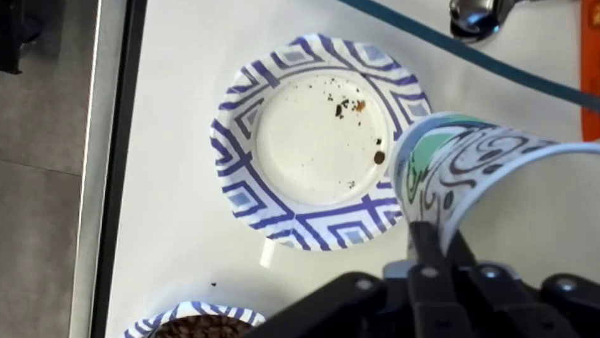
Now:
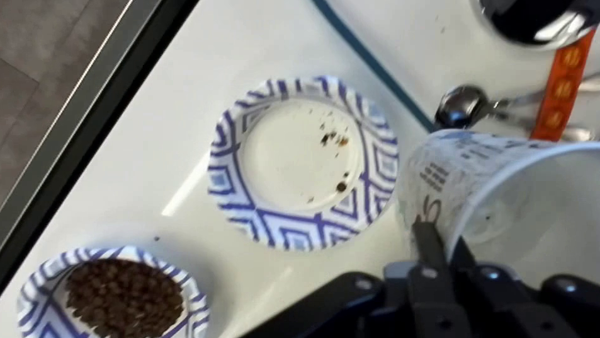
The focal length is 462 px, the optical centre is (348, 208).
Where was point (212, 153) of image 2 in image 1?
[220, 173]
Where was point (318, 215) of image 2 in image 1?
[365, 198]
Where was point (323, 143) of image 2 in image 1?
[339, 116]
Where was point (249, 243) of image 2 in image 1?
[305, 255]
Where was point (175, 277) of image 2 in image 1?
[242, 317]
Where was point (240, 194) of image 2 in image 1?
[272, 206]
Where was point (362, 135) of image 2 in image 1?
[375, 88]
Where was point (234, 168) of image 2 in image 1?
[254, 180]
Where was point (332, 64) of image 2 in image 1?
[309, 21]
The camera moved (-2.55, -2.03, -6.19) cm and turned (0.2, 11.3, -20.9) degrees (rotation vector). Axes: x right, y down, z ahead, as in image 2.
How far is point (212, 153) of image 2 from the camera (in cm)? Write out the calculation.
In image 1: (220, 173)
Lens distortion: small
Corrected for the turn = (220, 173) rotated by (-0.2, -11.3, 20.9) degrees = (140, 108)
Shift in x = 140 - 212 = -72 px
Pixels from centre = 140 - 348 = -208 px
Depth = (focal length × move right - pixels from centre × move ahead) / shift = (462 × (-2.55) - (-208) × (-6.19)) / (-72) = (-1178.1 - 1287.52) / (-72) = -2465.62 / (-72) = 34.2 cm
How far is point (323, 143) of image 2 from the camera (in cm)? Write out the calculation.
In image 1: (339, 116)
Lens distortion: small
Corrected for the turn = (339, 116) rotated by (-0.2, -11.3, 20.9) degrees = (283, 102)
Shift in y = 102 - 143 = -41 px
Pixels from centre = 102 - 208 = -106 px
Depth = (focal length × move down - pixels from centre × move ahead) / shift = (462 × (-2.03) - (-106) × (-6.19)) / (-41) = (-937.86 - 656.14) / (-41) = -1594 / (-41) = 38.9 cm
